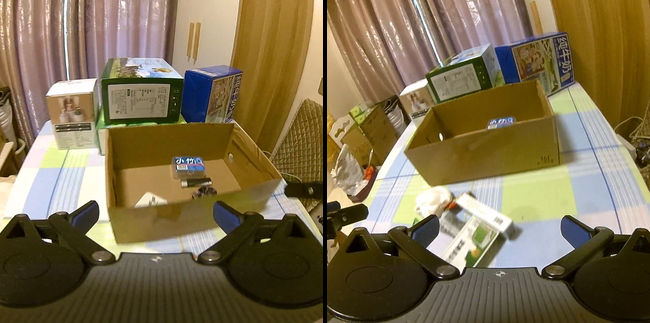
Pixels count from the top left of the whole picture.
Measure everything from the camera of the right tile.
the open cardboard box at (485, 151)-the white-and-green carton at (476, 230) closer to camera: the white-and-green carton
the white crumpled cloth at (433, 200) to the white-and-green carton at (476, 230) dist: 5.3 in
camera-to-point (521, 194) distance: 14.6 in
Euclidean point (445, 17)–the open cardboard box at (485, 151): 54.5 in
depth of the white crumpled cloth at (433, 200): 15.0 in
